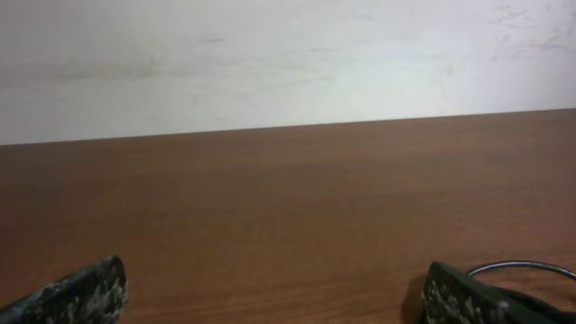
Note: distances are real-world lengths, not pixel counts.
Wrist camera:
Please compute the straight-line distance between point <235, 20> and point <439, 134>.
42.4cm
Quick one: point <540, 88> nearer the lens than point <235, 20>? Yes or no?
No
I need to know which is nearer the camera, point <275, 172> or point <167, 116>.
Point <275, 172>
What distance separates point <439, 134> from the camera?
59.3cm
Kindly provide the distance between point <167, 116> and point <275, 172>.
26.1cm
What depth does the camera see point <150, 140> at?
59.2cm
